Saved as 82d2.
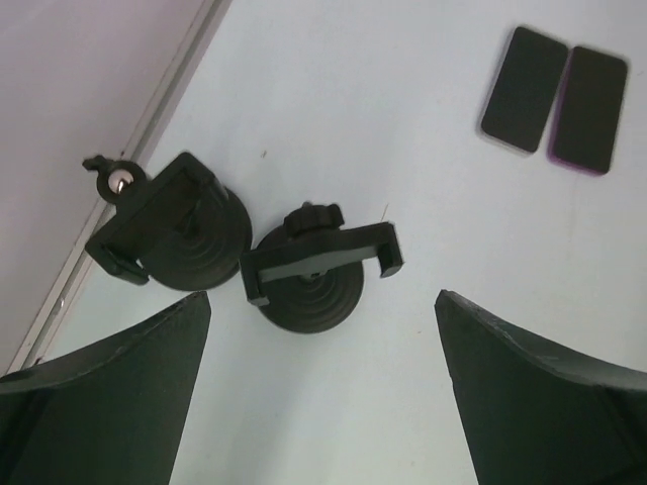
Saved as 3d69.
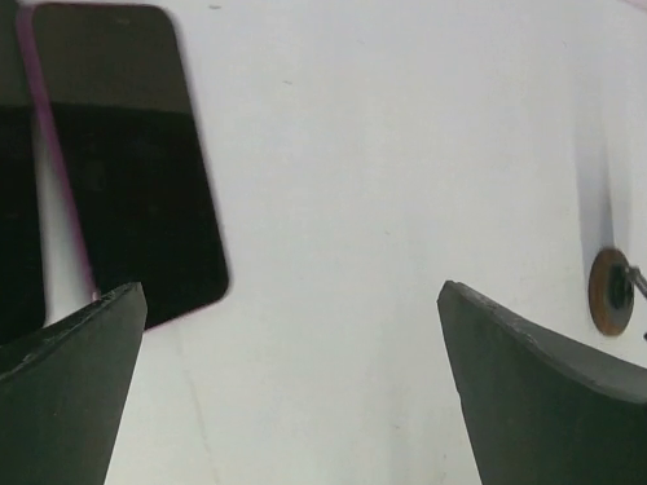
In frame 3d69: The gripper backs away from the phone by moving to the right.
